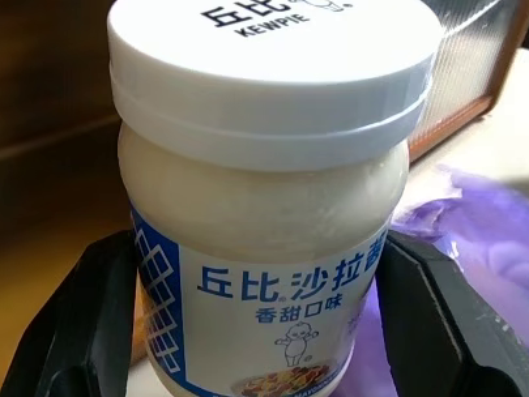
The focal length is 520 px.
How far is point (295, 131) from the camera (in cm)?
6.8
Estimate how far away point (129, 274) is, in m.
0.10
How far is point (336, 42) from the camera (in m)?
0.07
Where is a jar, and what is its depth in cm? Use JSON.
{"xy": [269, 82], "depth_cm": 6.4}
